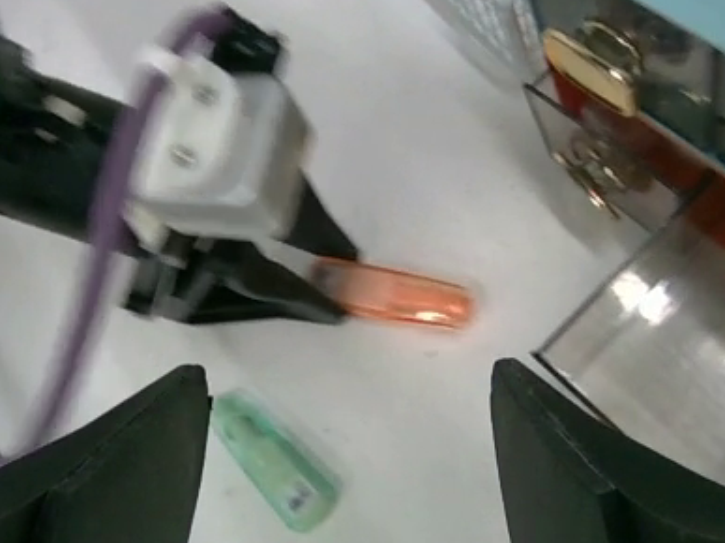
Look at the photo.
<question>Out of the surface at (604,452) and the surface at (611,394), which one is the farther away? Reply in plain English.</question>
<answer>Seen from the camera, of the surface at (604,452) and the surface at (611,394) the further one is the surface at (611,394).</answer>
<question>Along the viewing direction, how far away is the surface at (186,103)? Reply in plain English.</question>
<answer>Relative to the camera, the surface at (186,103) sits at a depth of 205 mm.</answer>
<question>Distance of the surface at (73,51) relative to the surface at (469,248)? Reply in plain English.</question>
<answer>The 3D distance between the surface at (469,248) and the surface at (73,51) comes to 339 mm.</answer>
<question>Quick one: depth of the surface at (73,51)? Reply in plain English.</question>
<answer>The surface at (73,51) appears at a camera distance of 530 mm.</answer>
<question>need distance the surface at (186,103) to the surface at (523,29)
Reply in plain English.</question>
<answer>The Euclidean distance from the surface at (186,103) to the surface at (523,29) measures 236 mm.</answer>
<question>The surface at (469,248) vs the surface at (709,40), which is nearer the lens? Reply in plain English.</question>
<answer>Between the surface at (709,40) and the surface at (469,248), the nearer to the camera turns out to be the surface at (709,40).</answer>
